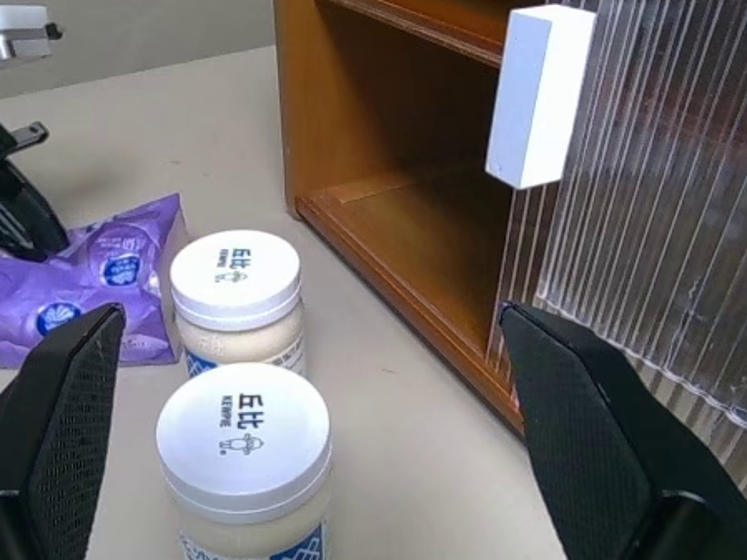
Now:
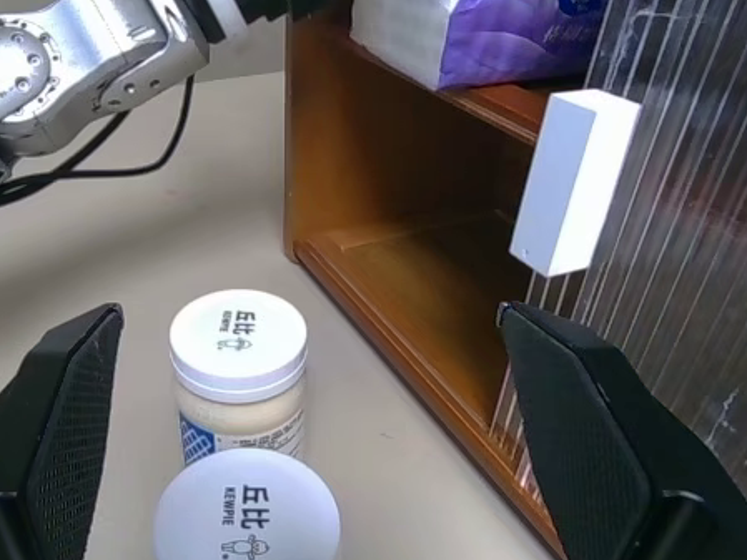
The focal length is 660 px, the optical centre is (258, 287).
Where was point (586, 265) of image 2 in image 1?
[559, 177]
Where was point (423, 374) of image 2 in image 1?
[420, 309]
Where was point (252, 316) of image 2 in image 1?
[247, 252]
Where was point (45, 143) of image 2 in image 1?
moved
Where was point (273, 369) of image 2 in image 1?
[268, 297]
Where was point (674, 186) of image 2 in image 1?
[630, 89]
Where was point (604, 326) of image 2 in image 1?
[579, 236]
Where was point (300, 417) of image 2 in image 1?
[298, 347]
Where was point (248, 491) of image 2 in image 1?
[244, 398]
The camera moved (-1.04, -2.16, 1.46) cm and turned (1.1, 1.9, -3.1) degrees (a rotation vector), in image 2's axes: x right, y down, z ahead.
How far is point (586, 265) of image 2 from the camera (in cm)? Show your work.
In image 1: (559, 177)
Lens distortion: small
With the camera's turn undone = (559, 177) rotated by (-1.1, -1.9, 3.1) degrees = (537, 207)
Shift in y = 207 − 265 = -58 px
Pixels from centre = 207 − 287 = -80 px
Depth = (focal length × move down − pixels from centre × move ahead) ÷ shift = (660 × (-2.16) − (-80) × 1.46) ÷ (-58) = (-1425.6 − (-116.8)) ÷ (-58) = -1308.8 ÷ (-58) = 22.6 cm
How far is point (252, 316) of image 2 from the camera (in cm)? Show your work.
In image 1: (247, 252)
Lens distortion: small
With the camera's turn undone = (247, 252) rotated by (-1.1, -1.9, 3.1) degrees = (227, 264)
Shift in y = 264 − 316 = -52 px
Pixels from centre = 264 − 287 = -23 px
Depth = (focal length × move down − pixels from centre × move ahead) ÷ shift = (660 × (-2.16) − (-23) × 1.46) ÷ (-52) = (-1425.6 − (-33.58)) ÷ (-52) = -1392.02 ÷ (-52) = 26.8 cm
